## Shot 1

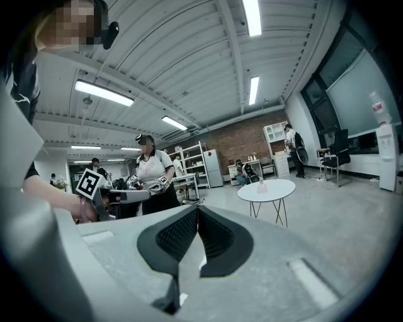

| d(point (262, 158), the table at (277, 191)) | 3.36 m |
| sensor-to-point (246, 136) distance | 3.72 m |
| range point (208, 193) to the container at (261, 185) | 2.60 m |
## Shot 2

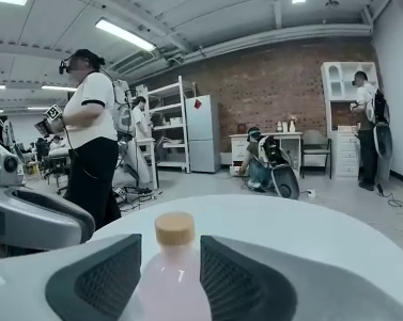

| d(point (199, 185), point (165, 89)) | 2.18 m |
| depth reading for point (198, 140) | 3.12 m |
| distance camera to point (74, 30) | 1.73 m |
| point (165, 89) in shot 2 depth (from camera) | 3.19 m |
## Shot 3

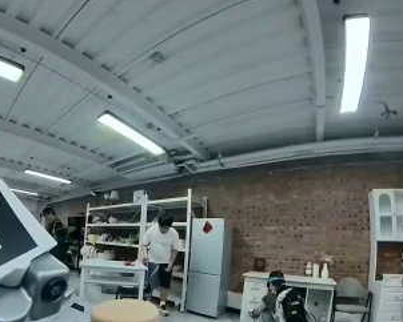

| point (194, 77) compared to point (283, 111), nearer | point (194, 77) |
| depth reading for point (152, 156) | 3.79 m |
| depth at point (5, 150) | 3.14 m |
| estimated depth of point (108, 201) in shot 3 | 4.56 m |
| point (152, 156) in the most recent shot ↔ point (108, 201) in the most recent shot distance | 1.88 m |
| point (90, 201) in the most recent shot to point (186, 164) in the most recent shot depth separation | 0.95 m |
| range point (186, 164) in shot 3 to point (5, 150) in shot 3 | 3.90 m |
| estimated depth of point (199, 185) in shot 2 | 2.47 m |
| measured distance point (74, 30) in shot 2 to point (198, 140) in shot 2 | 3.07 m |
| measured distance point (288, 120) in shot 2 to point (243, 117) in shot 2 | 0.88 m |
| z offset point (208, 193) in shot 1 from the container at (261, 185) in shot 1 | 2.41 m |
